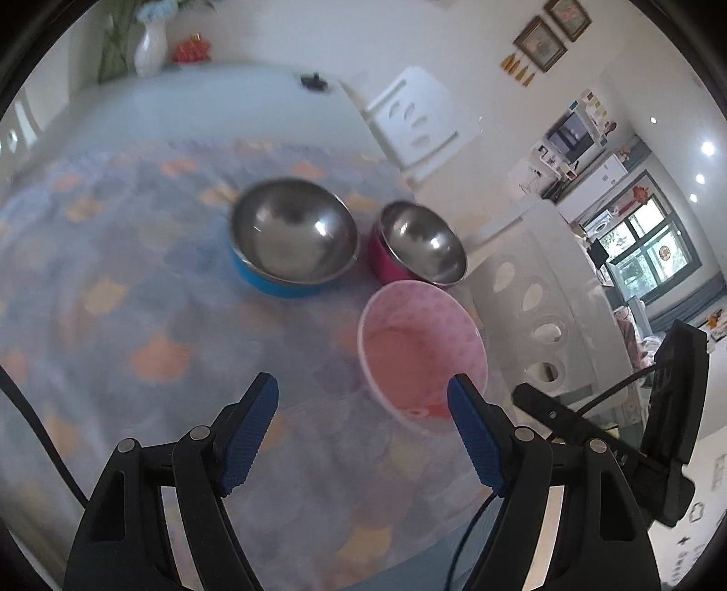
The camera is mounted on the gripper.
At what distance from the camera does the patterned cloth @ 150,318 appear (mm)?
About 197 millimetres.
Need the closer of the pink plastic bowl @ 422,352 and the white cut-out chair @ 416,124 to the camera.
The pink plastic bowl.
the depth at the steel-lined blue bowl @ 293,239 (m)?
About 0.265 metres.
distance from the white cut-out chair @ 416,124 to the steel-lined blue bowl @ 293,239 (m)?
About 0.515 metres.
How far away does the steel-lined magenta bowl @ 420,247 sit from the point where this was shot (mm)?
About 331 millimetres.
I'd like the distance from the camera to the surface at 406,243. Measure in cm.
About 32.7 centimetres.
